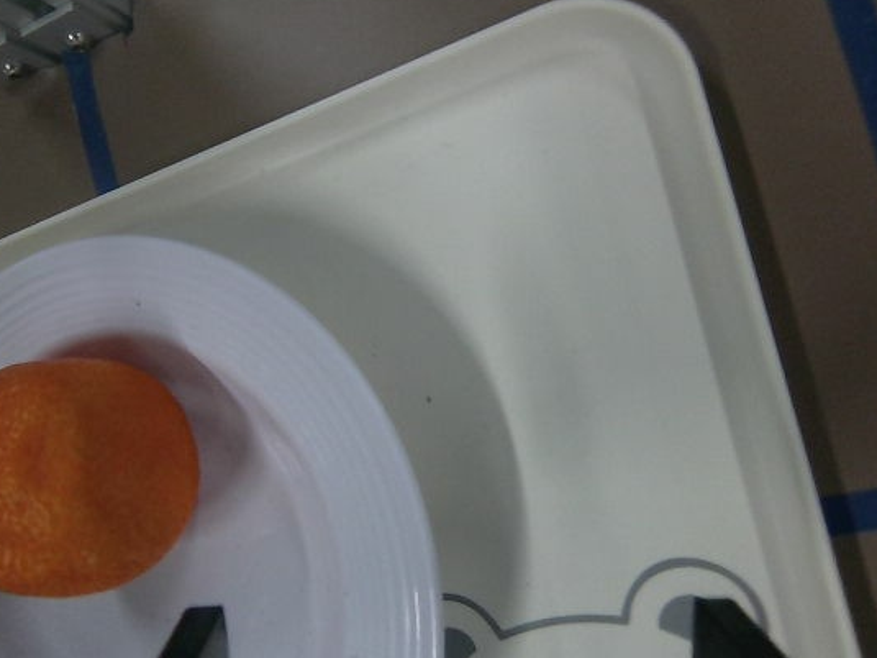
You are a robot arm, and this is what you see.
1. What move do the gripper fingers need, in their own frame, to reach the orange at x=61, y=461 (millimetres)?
left 101 mm / up 24 mm / forward 41 mm
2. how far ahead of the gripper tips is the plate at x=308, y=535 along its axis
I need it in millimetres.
around 77 mm
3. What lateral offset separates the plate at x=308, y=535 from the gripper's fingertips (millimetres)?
left 40 mm
